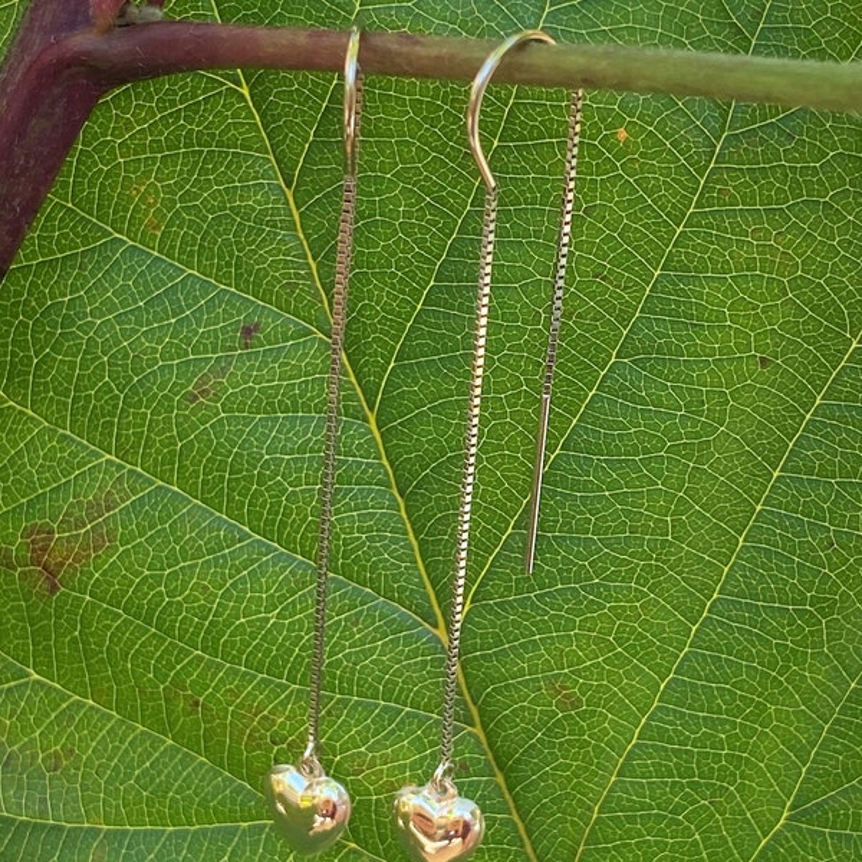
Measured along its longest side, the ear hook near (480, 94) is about 12 millimeters.
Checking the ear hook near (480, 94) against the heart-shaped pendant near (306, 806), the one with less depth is the ear hook.
